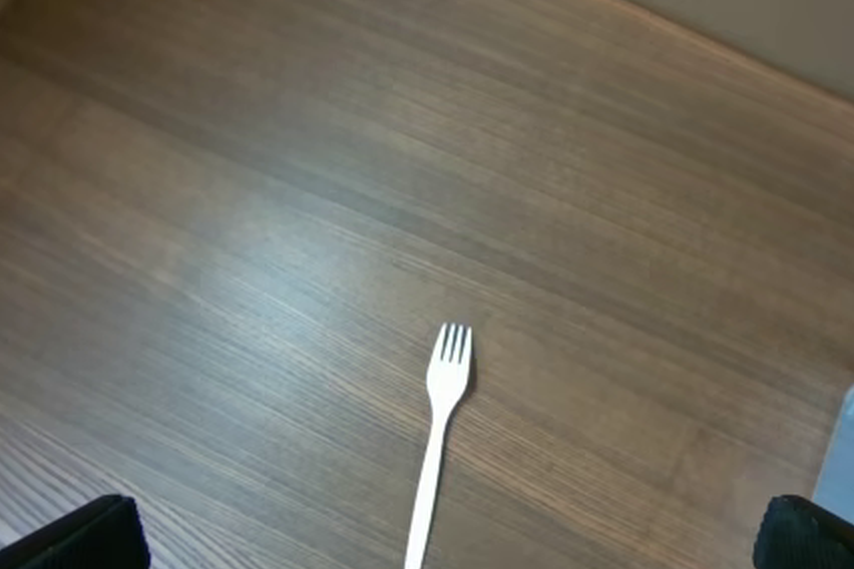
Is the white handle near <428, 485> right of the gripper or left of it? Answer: Left
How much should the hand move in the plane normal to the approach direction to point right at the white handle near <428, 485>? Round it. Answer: Left 1 inch, down 9 inches
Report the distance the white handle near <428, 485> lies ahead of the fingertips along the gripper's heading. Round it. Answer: About 10 inches
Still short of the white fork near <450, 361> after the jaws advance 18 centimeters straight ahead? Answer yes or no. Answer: Yes
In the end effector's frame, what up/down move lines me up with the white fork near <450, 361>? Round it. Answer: Down 7 inches
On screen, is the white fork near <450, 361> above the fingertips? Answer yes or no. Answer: Yes
